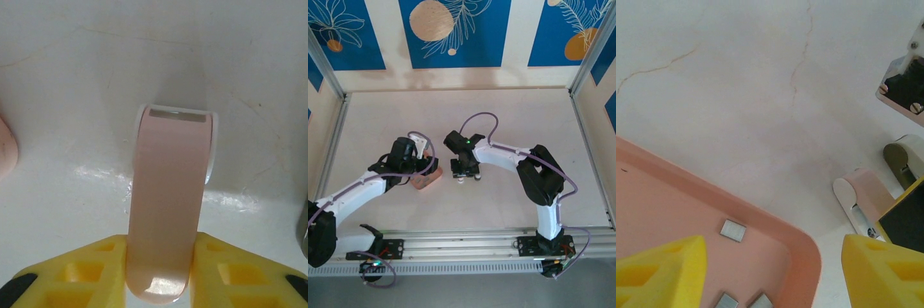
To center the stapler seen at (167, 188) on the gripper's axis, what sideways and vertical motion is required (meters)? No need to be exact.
Relative to where the gripper currently aims, the stapler seen at (167, 188) lies 0.00 m right and 0.03 m up.
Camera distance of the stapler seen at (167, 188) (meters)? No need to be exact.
The stapler seen at (167, 188) sits 0.08 m from the camera.
